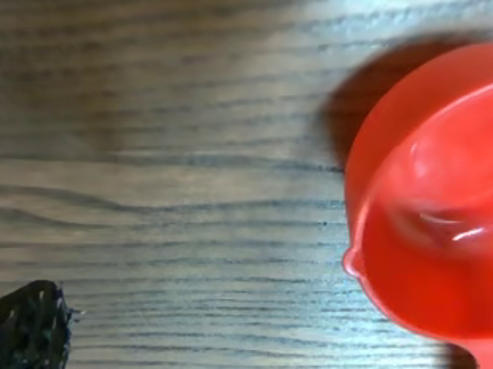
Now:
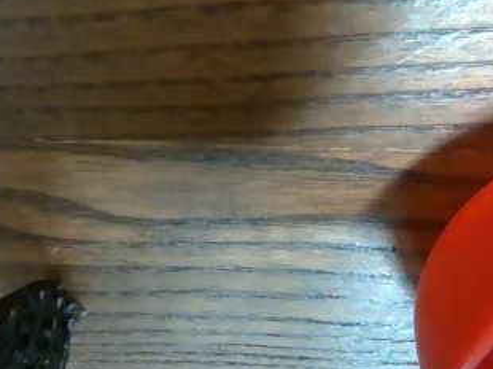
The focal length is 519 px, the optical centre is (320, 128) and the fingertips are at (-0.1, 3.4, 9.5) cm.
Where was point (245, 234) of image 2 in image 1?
[217, 216]
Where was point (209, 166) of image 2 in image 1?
[189, 168]
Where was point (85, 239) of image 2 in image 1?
[100, 224]
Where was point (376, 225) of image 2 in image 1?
[312, 206]
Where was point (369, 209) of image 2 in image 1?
[307, 194]
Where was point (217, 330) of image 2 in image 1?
[198, 289]
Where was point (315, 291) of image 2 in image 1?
[269, 257]
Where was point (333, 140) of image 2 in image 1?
[277, 146]
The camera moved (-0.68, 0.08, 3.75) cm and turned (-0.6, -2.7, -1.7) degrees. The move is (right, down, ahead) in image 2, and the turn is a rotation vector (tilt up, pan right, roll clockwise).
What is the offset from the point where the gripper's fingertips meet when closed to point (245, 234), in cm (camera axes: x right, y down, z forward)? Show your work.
Same point in image 1: (217, 216)
Lens distortion: small
With the camera's turn undone = (217, 216) rotated by (0.6, 2.7, 1.7) degrees = (240, 207)
Disparity in y = 207 − 234 = -27 px
Pixels from centre = 207 − 128 = 79 px
Depth = (focal length × move down − pixels from centre × move ahead) / disparity = (519 × 0.08 − 79 × 3.75) / (-27) = (41.52 − 296.25) / (-27) = -254.73 / (-27) = 9.4 cm
Right of the camera = (x − centre x) × depth / focal length = (245 − 320) × 9.4 / 519 = -1.4 cm
Down from the camera = (y − centre y) × depth / focal length = (234 − 128) × 9.4 / 519 = 1.9 cm
From the fingertips = (right, down, depth) − fingertips = (-1.4, 1.9, 9.4) − (-0.1, 3.4, 9.5) = (-1.3, -1.5, -0.1) cm
If I closed now, would that point be between the fingertips? maybe
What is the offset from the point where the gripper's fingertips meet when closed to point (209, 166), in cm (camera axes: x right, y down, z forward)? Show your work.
Same point in image 1: (189, 168)
Lens distortion: small
With the camera's turn undone = (189, 168) rotated by (0.6, 2.7, 1.7) degrees = (214, 159)
Disparity in y = 159 − 166 = -7 px, too small to triangulate
Depth by eye ≈ 8.7 cm
Right of the camera = (x − centre x) × depth / focal length = (209 − 320) × 8.7 / 519 = -1.9 cm
Down from the camera = (y − centre y) × depth / focal length = (166 − 128) × 8.7 / 519 = 0.6 cm
From the fingertips = (right, down, depth) − fingertips = (-1.9, 0.6, 8.7) − (-0.1, 3.4, 9.5) = (-1.8, -2.8, -0.8) cm
If I closed now, would that point be between the fingertips? no
